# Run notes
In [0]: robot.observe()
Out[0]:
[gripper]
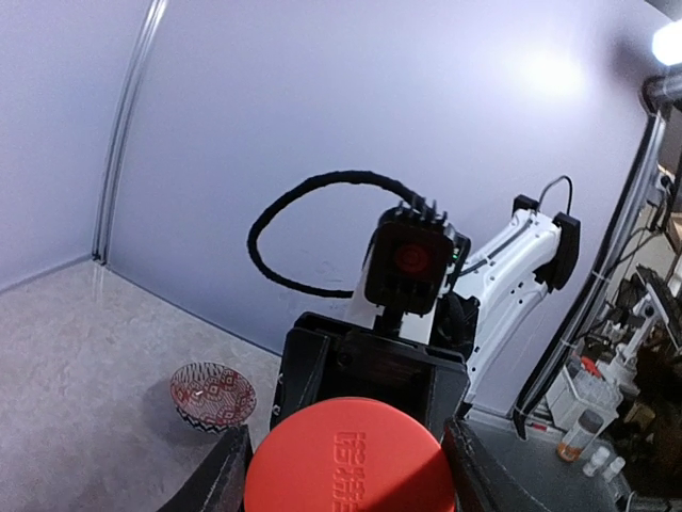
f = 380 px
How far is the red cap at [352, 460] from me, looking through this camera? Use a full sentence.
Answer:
Relative to the camera, the red cap at [352, 460] sits at a depth of 7.8 cm.
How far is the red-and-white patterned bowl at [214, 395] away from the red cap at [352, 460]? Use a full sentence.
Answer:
The Euclidean distance from the red-and-white patterned bowl at [214, 395] to the red cap at [352, 460] measures 48.3 cm.
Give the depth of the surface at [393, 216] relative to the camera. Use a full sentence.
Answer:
From the lens, the surface at [393, 216] is about 15.8 cm away.
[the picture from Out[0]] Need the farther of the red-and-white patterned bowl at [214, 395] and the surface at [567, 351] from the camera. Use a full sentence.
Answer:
Measured from the camera, the farther of the red-and-white patterned bowl at [214, 395] and the surface at [567, 351] is the surface at [567, 351].
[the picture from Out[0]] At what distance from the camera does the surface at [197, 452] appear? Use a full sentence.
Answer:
The surface at [197, 452] appears at a camera distance of 40.9 cm.
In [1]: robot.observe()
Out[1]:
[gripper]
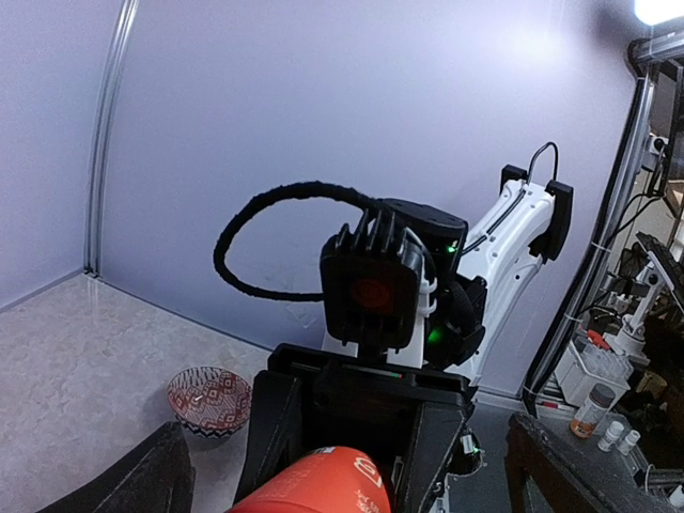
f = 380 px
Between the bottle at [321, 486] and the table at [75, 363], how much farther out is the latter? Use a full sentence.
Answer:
Measured from the camera, the table at [75, 363] sits behind the bottle at [321, 486] by 36.8 cm.
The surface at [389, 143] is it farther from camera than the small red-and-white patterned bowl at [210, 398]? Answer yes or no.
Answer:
Yes
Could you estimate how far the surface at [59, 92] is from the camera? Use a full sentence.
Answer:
From the viewpoint of this photo, the surface at [59, 92] is 51.9 cm away.
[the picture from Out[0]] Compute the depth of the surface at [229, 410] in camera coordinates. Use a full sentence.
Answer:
The surface at [229, 410] sits 48.5 cm from the camera.
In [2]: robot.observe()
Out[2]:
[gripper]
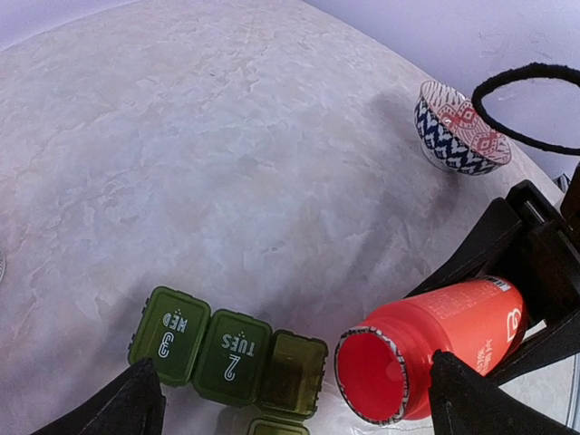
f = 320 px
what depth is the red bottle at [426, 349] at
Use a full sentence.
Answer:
The red bottle at [426, 349] sits 9.8 cm from the camera.
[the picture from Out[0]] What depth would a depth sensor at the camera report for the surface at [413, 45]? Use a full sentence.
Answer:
The surface at [413, 45] sits 58.2 cm from the camera.
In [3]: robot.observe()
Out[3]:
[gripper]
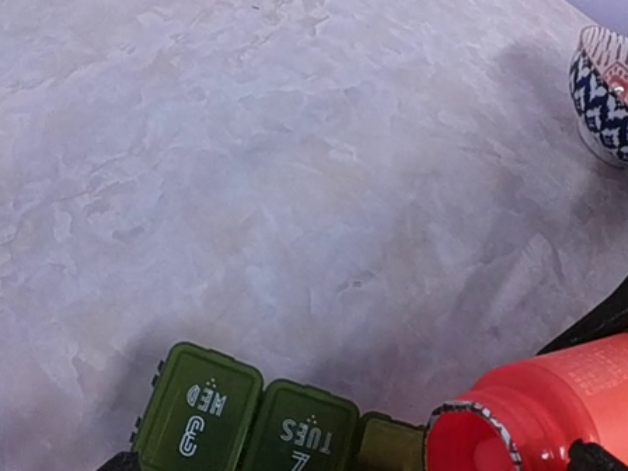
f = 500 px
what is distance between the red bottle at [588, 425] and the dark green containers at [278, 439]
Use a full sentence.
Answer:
The real-world distance between the red bottle at [588, 425] and the dark green containers at [278, 439] is approximately 8.0 cm.
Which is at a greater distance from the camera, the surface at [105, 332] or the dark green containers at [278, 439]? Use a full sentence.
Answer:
Between the surface at [105, 332] and the dark green containers at [278, 439], the more distant from the lens is the surface at [105, 332].
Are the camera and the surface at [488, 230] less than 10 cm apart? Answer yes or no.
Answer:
No
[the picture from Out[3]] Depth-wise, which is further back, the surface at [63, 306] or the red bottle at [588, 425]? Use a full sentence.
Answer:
Of the surface at [63, 306] and the red bottle at [588, 425], the one with the larger depth is the surface at [63, 306].
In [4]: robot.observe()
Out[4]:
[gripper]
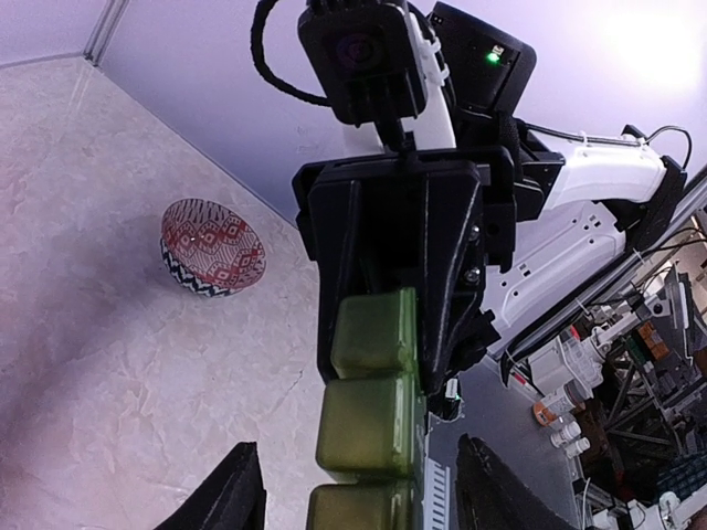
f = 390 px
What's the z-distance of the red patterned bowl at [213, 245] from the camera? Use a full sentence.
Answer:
The camera is separated from the red patterned bowl at [213, 245] by 41.8 cm.
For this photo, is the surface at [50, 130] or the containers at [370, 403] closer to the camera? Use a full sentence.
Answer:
The surface at [50, 130] and the containers at [370, 403] differ in depth, and the closer of them is the containers at [370, 403].
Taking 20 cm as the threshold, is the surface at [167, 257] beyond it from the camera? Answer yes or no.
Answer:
Yes
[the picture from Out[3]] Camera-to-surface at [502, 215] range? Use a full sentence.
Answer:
Along the camera's viewing axis, the surface at [502, 215] is 23.2 cm out.
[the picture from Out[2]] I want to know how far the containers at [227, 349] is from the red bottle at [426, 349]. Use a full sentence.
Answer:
The Euclidean distance from the containers at [227, 349] to the red bottle at [426, 349] measures 8.2 cm.
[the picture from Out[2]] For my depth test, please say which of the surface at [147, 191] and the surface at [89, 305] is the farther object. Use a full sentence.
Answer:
Of the surface at [147, 191] and the surface at [89, 305], the camera is farther from the surface at [147, 191].
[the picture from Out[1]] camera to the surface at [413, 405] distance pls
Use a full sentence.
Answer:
The camera depth at the surface at [413, 405] is 15.4 cm.
